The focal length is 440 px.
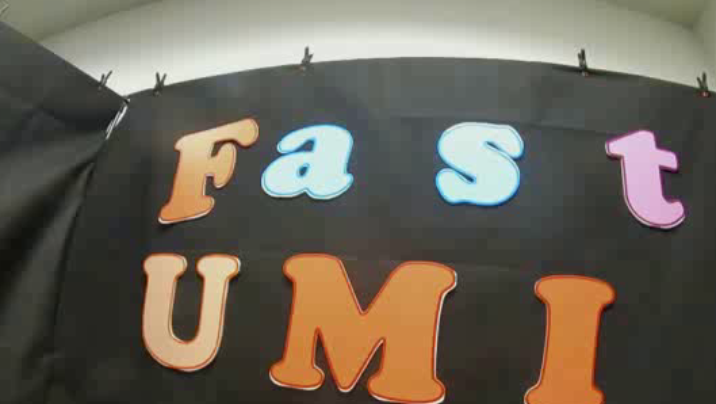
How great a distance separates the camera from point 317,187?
42.52 inches

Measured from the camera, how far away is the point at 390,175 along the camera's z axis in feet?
3.429

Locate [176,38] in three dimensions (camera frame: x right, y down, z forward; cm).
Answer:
(-87.9, -96.9, 192.3)

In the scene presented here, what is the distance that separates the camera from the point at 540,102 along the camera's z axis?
3.538 feet

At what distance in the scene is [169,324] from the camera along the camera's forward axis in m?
0.984

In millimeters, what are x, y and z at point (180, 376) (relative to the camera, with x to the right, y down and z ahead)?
(-430, 438, 908)

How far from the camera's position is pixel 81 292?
1099 millimetres

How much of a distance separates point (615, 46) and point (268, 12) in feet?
4.756

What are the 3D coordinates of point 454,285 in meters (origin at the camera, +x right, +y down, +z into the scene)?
(0.193, 0.189, 0.863)

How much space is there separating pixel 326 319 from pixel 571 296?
1.670 feet

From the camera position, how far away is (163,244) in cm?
111.8

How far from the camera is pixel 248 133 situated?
49.17 inches

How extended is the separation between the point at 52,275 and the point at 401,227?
1.015 m

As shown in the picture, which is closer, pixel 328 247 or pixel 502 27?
pixel 328 247

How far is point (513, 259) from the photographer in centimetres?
86.6

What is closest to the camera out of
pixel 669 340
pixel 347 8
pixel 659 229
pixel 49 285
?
pixel 669 340

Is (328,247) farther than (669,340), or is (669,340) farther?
(328,247)

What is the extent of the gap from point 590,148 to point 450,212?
40.2 cm

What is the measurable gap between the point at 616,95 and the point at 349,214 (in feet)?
2.655

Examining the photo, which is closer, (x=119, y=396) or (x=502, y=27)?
(x=119, y=396)

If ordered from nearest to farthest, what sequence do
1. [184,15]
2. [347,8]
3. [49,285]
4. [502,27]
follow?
[49,285]
[502,27]
[347,8]
[184,15]

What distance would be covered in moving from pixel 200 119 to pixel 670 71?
65.90 inches

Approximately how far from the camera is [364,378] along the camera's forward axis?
2.649ft
